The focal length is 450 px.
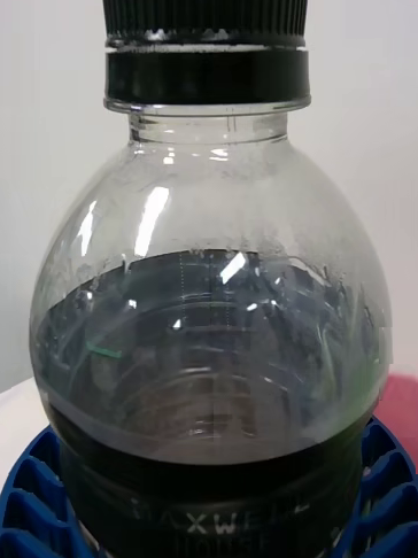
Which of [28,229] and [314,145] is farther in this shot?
[28,229]

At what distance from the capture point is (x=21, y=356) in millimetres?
1104

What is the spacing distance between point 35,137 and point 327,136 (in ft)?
1.853

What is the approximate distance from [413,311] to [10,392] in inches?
33.06

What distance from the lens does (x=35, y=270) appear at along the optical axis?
36.64 inches

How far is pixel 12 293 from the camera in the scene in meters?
1.042

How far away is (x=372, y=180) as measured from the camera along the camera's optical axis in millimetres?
417

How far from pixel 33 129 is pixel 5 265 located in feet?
1.210

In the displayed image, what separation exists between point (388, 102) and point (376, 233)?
0.119m

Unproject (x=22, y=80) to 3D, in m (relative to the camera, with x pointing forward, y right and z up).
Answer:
(0.762, -0.324, 0.344)

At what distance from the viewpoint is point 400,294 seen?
0.432m

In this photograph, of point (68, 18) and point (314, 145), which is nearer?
point (314, 145)

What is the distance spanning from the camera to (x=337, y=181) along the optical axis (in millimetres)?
441

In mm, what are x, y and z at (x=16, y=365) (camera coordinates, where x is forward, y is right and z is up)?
(1138, -482, -217)

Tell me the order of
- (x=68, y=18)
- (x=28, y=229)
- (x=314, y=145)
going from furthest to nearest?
(x=28, y=229) → (x=68, y=18) → (x=314, y=145)

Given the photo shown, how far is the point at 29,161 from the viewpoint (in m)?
0.824

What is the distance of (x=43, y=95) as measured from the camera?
0.737m

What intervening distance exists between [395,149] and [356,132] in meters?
0.040

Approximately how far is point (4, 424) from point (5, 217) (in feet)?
1.376

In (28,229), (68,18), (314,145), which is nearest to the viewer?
(314,145)

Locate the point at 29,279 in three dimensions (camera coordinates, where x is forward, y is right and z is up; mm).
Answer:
(960, -382, -1)

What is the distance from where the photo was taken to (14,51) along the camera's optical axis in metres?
0.750
